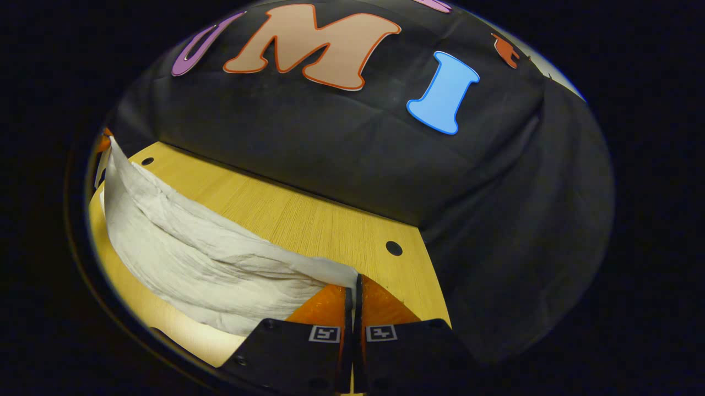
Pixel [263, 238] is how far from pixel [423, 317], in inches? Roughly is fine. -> As the crow flies, pixel [423, 317] to pixel [263, 238] is 16 in.
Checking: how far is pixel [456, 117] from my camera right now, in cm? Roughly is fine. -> Pixel [456, 117] is at a depth of 37 cm.
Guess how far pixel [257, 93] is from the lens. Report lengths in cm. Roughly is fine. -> The z-distance from the camera to pixel [257, 93] is 29 cm.
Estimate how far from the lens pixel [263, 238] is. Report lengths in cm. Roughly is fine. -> Along the camera's viewing axis, pixel [263, 238] is 32 cm out.
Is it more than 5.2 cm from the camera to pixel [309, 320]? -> Yes
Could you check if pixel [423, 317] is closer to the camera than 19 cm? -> No
